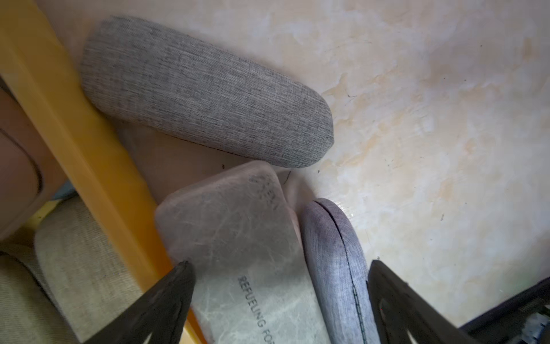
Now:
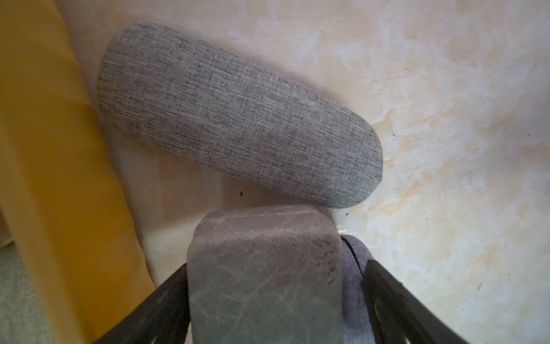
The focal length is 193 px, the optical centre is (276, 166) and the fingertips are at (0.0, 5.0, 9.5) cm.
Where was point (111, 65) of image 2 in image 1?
[91, 52]
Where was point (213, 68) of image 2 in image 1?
[182, 51]
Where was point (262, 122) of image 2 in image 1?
[226, 95]
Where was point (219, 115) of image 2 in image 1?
[189, 90]
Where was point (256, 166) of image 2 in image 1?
[224, 132]
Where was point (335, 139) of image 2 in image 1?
[289, 106]
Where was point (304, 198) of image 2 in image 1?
[267, 159]
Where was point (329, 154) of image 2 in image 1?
[285, 119]
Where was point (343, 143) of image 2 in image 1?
[296, 110]
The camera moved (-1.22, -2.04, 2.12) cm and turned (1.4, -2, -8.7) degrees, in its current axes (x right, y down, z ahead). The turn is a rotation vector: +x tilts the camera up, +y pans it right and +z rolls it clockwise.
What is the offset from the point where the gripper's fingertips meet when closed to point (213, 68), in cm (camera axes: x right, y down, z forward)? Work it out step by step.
In image 1: (182, 51)
Lens distortion: small, but non-square pixels can throw off triangulation
Depth: about 9.1 cm
Right of the camera: about -2.9 cm
Down from the camera: about -4.3 cm
Offset = (right, down, depth) - fingertips = (-2.9, -4.3, 9.1) - (0.0, 5.0, 9.5) = (-2.9, -9.3, -0.4) cm
Would the fingertips close on that exact spot? no
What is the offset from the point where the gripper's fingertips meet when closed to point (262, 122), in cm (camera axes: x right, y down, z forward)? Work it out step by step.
In image 1: (226, 95)
Lens distortion: small, but non-square pixels can throw off triangulation
Depth: about 9.5 cm
Right of the camera: about -0.7 cm
Down from the camera: about -2.0 cm
Offset = (right, down, depth) - fingertips = (-0.7, -2.0, 9.5) - (0.0, 5.0, 9.5) = (-0.7, -7.0, 0.0) cm
Would the fingertips close on that exact spot? no
